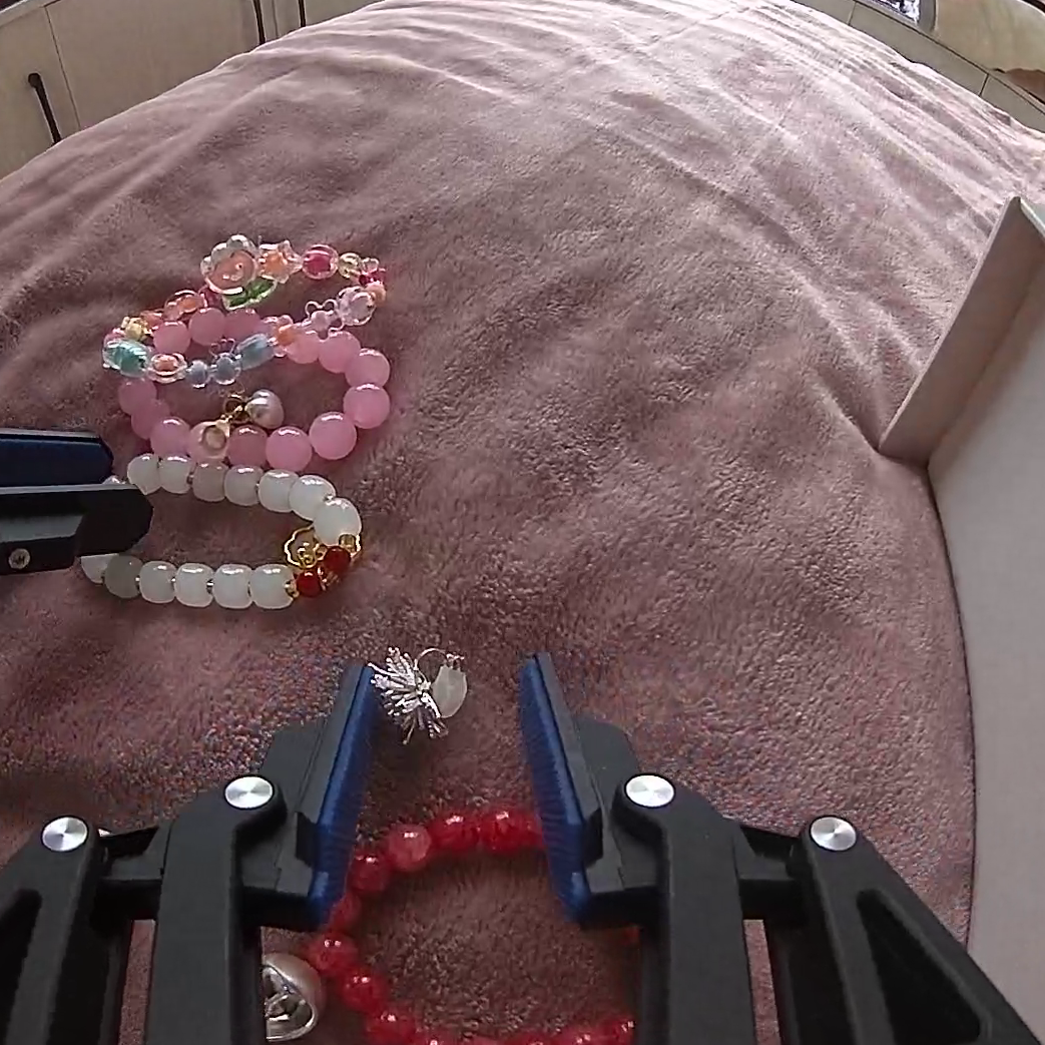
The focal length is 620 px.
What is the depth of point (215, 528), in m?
0.143
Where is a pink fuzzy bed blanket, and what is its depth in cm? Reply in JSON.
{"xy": [677, 227], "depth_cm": 19.0}
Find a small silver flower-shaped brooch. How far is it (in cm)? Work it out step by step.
Position in the image: (421, 702)
Edge pixels: (416, 657), (427, 737)
Apparent size = sqrt((427 - 416)^2 + (737 - 657)^2) = 81 px
Real size ≈ 1.7 cm
Depth = focal length * real size / apparent size = 620 * 1.7 / 81 = 13.0 cm
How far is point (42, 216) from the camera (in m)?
0.201
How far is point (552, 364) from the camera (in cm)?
16.1
